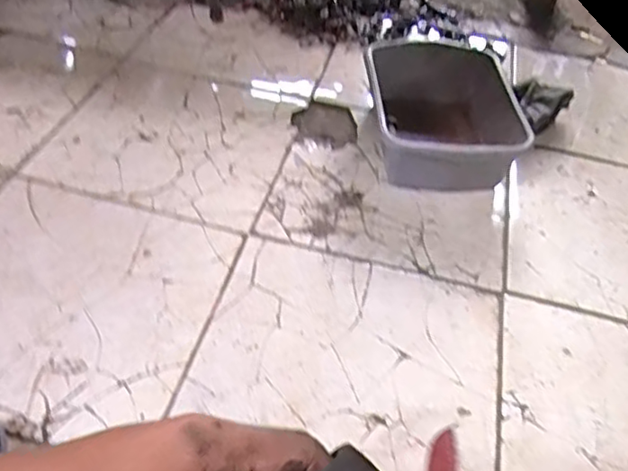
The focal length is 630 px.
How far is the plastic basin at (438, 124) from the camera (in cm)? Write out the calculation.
Opposite edges: (379, 134), (534, 135)
Physical size ≈ 28.7 cm
Apparent size = √((534 − 379)² + (135 − 134)²) = 155 px
Distance = focal length × physical size ÷ apparent size = 630 × 28.7 ÷ 155 = 116.7 cm
